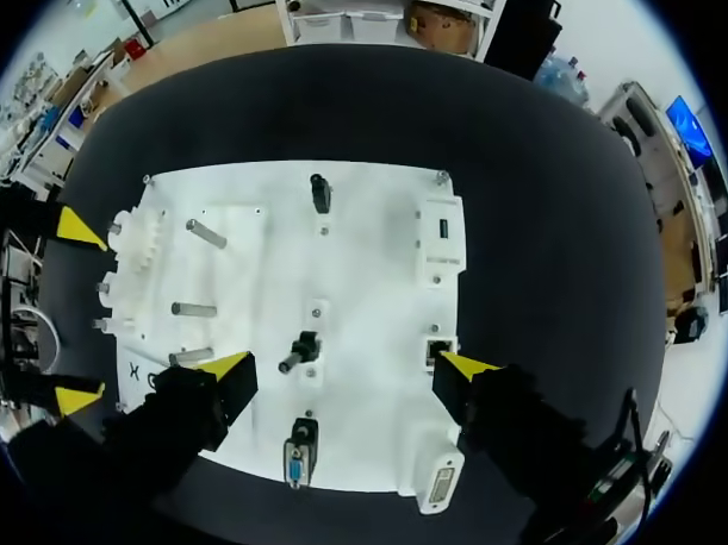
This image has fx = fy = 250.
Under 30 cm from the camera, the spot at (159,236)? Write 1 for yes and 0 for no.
1
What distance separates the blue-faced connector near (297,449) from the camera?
about 10.6 cm
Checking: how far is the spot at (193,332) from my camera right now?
about 15.0 cm
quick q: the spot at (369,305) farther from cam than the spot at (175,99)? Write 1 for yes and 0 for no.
0
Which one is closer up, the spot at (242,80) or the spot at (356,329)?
the spot at (356,329)
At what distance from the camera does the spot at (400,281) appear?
about 16.2 cm
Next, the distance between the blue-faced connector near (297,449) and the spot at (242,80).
about 36.2 cm
